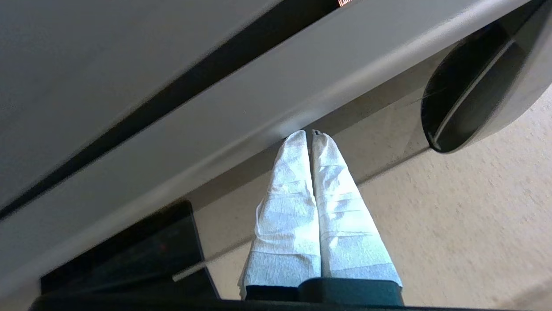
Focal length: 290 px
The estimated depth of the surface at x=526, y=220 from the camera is twenty-nine centimetres.
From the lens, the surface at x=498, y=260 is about twenty-nine centimetres away.
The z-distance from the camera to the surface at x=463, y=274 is thirty centimetres.
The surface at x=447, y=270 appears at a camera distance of thirty centimetres.
